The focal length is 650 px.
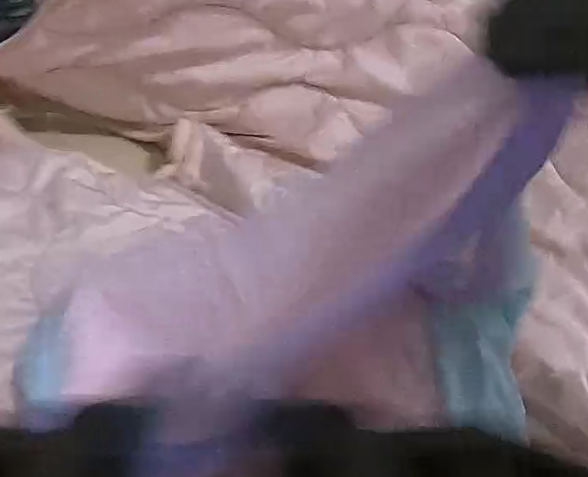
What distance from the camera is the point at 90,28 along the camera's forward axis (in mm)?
348

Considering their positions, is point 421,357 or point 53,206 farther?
point 53,206

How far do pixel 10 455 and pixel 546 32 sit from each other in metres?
0.122

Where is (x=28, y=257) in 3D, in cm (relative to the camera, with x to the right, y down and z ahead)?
(-11.5, 0.9, 26.7)

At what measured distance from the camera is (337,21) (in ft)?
1.209

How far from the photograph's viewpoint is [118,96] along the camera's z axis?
392mm

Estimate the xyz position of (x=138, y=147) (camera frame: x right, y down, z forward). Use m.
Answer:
(-0.092, -0.054, 0.375)

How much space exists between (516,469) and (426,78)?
1.067ft

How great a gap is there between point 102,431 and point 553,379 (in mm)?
194

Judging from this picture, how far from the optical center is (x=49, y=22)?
0.340 meters

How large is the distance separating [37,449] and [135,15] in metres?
0.313

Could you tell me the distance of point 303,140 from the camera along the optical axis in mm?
389

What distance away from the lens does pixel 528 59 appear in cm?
12.5

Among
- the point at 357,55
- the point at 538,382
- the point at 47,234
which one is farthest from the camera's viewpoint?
the point at 357,55

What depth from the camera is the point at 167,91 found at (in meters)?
0.385

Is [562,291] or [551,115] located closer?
[551,115]

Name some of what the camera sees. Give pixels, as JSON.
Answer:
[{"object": "small lilac garment", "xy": [212, 282]}]

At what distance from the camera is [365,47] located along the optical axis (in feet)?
1.243
